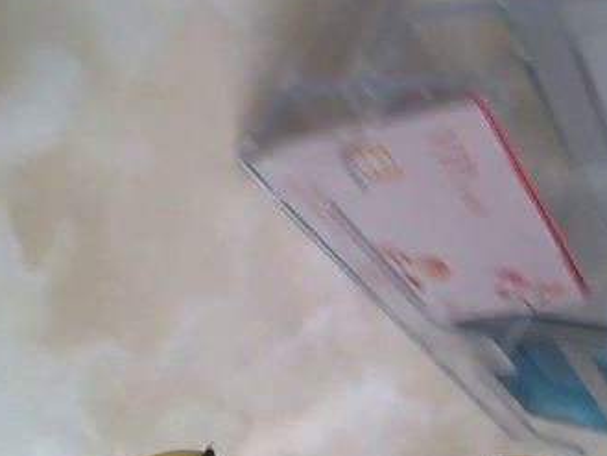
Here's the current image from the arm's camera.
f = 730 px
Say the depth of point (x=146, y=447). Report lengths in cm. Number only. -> 17.1
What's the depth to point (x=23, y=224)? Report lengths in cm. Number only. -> 14.0
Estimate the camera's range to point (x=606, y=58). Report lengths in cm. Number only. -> 15.3
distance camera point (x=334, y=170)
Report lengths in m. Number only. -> 0.172
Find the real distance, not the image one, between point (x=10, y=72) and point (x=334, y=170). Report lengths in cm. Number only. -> 7.3
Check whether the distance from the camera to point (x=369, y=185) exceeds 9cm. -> yes
